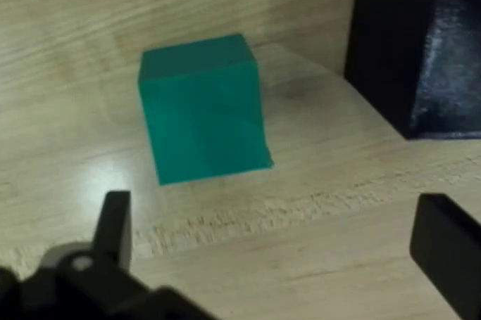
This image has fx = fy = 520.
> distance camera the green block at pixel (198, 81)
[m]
Roughly 0.186 m.
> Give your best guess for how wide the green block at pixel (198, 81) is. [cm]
Roughly 4.3 cm.
